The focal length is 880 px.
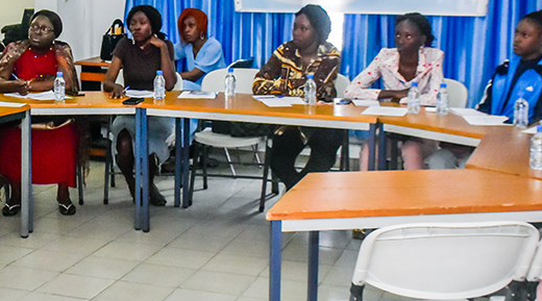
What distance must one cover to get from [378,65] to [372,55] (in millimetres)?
1191

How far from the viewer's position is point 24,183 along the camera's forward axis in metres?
4.94

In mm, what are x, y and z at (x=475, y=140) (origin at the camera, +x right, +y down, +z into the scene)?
(1011, -52, 4449)

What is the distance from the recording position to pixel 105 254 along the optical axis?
15.6ft

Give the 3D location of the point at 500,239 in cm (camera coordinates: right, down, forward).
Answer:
(63, 24, 247)

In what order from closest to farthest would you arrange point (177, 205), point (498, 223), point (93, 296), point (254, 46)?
point (498, 223) < point (93, 296) < point (177, 205) < point (254, 46)

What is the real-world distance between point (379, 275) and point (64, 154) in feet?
11.2

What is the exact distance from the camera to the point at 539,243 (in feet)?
8.42

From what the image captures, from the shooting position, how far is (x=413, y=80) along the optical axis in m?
5.52

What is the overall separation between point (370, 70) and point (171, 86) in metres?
1.34

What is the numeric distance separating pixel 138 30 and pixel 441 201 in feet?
10.8

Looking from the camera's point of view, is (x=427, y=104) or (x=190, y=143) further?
(x=190, y=143)

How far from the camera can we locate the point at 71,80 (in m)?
5.61

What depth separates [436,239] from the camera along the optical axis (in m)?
2.42

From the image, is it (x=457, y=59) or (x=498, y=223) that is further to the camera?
(x=457, y=59)

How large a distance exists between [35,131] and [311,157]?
174 centimetres

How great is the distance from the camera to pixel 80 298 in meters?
4.07

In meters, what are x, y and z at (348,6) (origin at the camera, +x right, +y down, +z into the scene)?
(0.59, -1.11, 6.81)

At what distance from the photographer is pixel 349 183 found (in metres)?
3.28

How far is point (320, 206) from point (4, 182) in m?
3.23

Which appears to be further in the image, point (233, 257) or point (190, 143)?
point (190, 143)

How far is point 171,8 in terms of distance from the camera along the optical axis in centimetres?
730

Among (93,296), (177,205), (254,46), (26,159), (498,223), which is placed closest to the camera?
(498,223)
